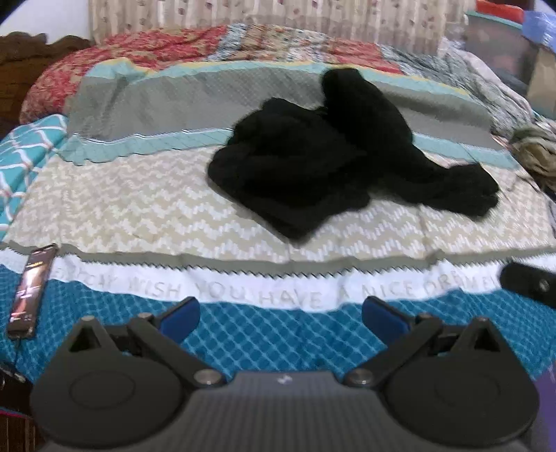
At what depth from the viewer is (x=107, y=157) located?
468 mm

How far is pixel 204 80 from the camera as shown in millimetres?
581

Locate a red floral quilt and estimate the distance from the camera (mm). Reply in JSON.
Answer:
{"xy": [139, 59], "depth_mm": 641}

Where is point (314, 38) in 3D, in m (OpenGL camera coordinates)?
(0.126, 0.796, -0.801)

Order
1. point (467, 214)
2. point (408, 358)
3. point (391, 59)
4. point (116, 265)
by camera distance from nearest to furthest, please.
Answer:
point (408, 358) → point (116, 265) → point (467, 214) → point (391, 59)

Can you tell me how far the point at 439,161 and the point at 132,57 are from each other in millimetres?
998

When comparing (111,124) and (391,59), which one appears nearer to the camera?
(111,124)

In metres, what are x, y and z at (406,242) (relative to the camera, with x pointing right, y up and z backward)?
(0.156, -0.006, -0.301)

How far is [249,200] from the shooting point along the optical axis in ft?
1.04

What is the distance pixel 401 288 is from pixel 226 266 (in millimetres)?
190

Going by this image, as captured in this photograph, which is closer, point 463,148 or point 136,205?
point 136,205

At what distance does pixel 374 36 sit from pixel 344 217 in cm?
130.0

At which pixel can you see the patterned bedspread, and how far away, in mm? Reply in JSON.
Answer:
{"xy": [139, 209], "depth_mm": 332}

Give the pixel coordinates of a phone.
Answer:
(31,292)

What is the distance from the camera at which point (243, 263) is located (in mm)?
280

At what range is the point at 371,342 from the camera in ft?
0.69

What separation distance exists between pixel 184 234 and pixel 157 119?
0.43 metres

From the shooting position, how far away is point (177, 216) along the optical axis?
0.32m

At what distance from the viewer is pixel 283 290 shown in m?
0.26

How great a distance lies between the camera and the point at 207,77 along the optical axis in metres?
0.58
